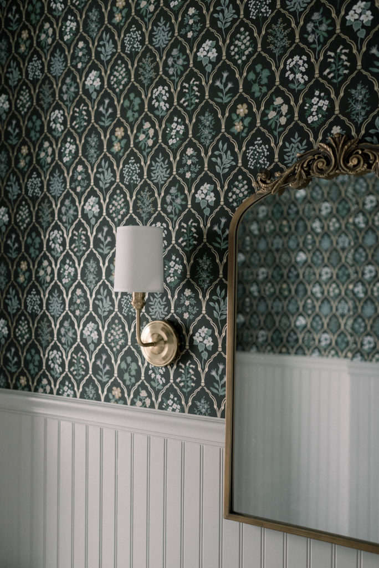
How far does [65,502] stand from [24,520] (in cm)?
25

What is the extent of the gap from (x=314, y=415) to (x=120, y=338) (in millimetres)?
775

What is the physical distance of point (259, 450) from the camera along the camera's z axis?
5.41ft

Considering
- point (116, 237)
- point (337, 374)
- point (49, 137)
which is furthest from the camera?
point (49, 137)

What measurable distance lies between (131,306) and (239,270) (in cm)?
48

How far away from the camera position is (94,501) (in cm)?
206

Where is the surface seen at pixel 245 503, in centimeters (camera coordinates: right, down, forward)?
(17, 68, 168)

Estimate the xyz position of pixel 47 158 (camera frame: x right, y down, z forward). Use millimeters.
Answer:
(-581, -511, 2217)

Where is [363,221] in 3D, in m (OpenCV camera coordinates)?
(0.48, -0.17, 1.51)

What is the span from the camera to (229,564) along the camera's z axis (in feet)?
5.73

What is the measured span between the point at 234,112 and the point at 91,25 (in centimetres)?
77

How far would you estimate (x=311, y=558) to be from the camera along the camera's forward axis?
160 centimetres

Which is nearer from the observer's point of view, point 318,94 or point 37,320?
point 318,94

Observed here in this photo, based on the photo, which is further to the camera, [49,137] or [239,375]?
[49,137]

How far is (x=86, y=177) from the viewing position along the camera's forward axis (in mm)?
2105

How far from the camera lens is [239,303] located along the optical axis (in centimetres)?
170

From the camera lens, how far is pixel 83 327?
2.10 meters

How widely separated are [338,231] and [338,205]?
2.9 inches

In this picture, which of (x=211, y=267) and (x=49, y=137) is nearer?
(x=211, y=267)

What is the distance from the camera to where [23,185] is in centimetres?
228

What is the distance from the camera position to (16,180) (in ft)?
7.54

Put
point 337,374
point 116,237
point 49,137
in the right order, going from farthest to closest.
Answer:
point 49,137, point 116,237, point 337,374

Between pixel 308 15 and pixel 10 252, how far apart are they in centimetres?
147
